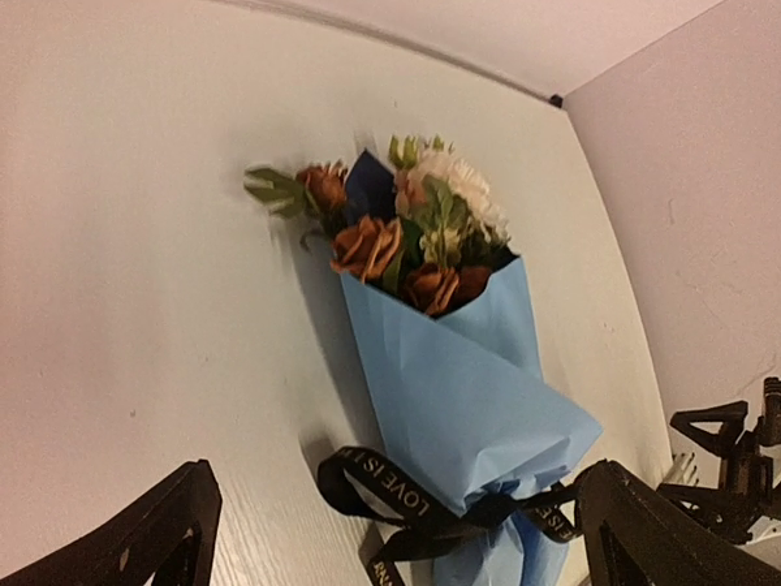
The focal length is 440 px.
Which way to the light blue paper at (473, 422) from the tool tip, left or right? Return JSON. -> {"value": "right"}
Would a 10in advance of the TCP along its approach vector fall short of the light blue paper? Return JSON. -> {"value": false}
